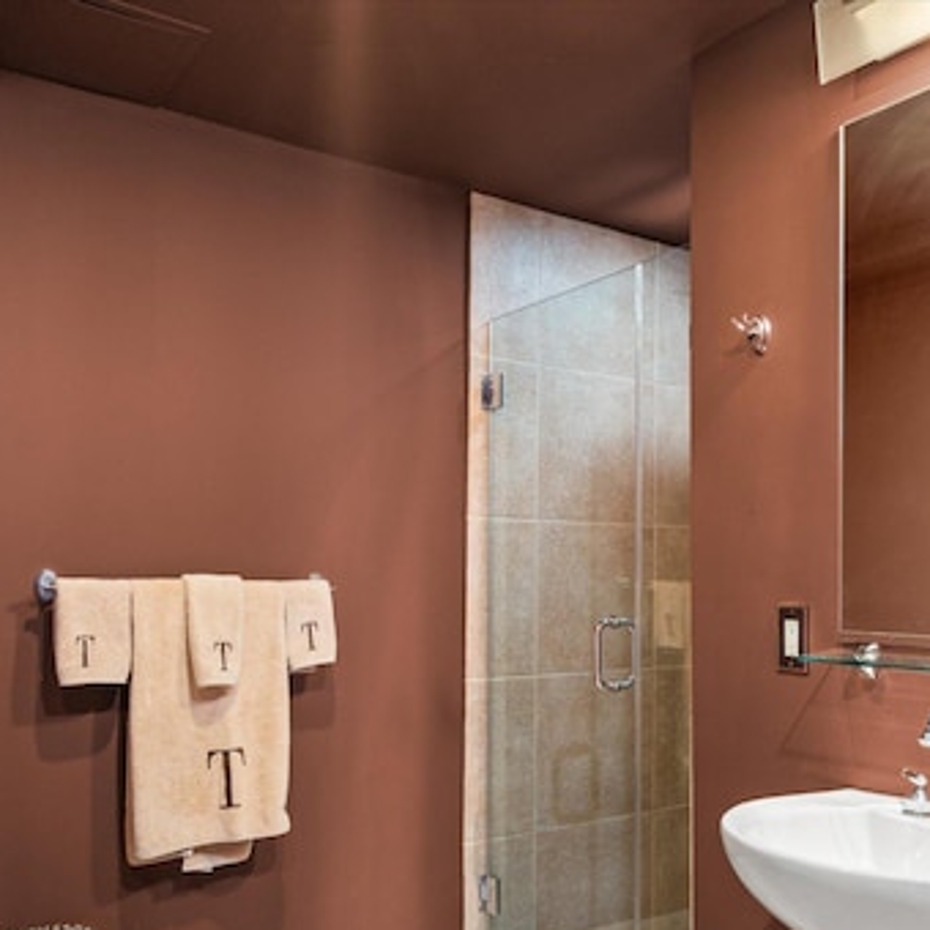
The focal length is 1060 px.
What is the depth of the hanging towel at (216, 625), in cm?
241.4
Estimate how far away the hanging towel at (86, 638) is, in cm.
228.7
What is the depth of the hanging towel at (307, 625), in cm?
258.8
